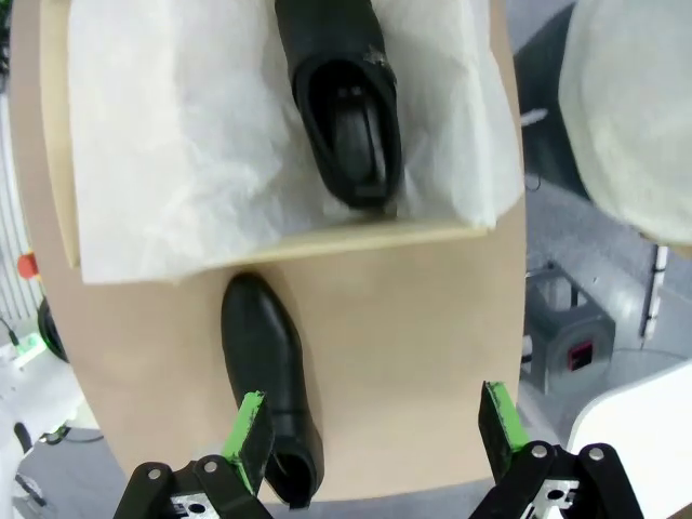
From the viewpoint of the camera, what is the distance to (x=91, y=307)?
0.42 metres

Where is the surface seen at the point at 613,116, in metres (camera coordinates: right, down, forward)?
(0.286, -0.164, 0.326)

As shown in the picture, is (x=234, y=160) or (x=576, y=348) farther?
(x=576, y=348)

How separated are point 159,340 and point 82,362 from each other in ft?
0.47

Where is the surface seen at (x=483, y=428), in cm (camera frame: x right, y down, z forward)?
(4.7, 5.5, 12.1)

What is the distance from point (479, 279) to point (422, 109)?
0.20 m

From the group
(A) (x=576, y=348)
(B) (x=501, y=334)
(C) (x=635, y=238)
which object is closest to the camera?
(B) (x=501, y=334)

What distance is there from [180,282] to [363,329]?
21.0cm

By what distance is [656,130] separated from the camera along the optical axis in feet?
0.89

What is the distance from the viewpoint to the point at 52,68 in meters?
0.30

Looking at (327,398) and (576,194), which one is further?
(576,194)

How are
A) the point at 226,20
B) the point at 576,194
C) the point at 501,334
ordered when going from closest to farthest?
1. the point at 226,20
2. the point at 501,334
3. the point at 576,194

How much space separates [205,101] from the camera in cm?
24.2

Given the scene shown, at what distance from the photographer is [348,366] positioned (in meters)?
0.44

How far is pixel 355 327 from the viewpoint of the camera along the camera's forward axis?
42.2 centimetres

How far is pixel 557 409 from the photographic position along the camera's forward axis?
1553 mm

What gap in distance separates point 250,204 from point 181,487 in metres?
0.21

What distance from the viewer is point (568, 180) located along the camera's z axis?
0.52 m

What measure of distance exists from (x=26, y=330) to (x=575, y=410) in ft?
6.71

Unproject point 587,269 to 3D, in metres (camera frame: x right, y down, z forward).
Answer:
(0.957, 0.001, 1.343)

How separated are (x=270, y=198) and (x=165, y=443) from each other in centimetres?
40.9

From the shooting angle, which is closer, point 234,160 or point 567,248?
point 234,160

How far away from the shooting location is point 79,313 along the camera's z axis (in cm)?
41.9
